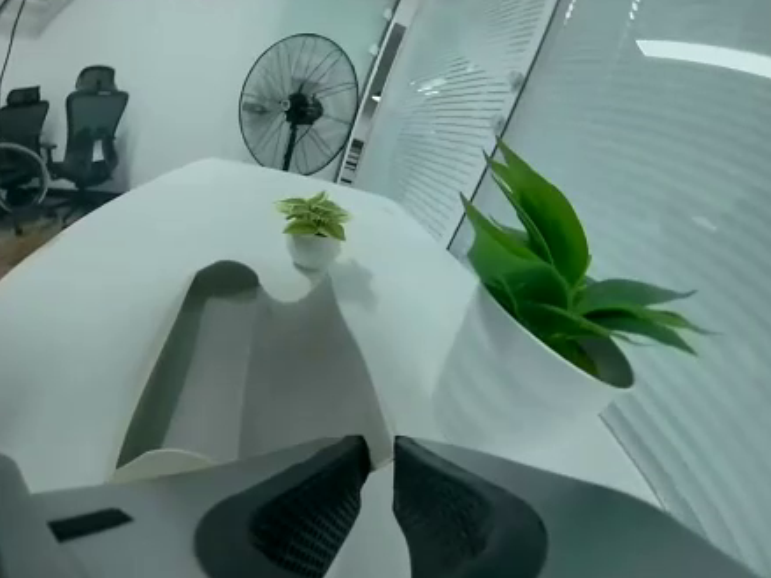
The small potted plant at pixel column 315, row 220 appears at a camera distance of 24.6 centimeters.
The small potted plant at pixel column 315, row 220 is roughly 5.6 centimeters across.
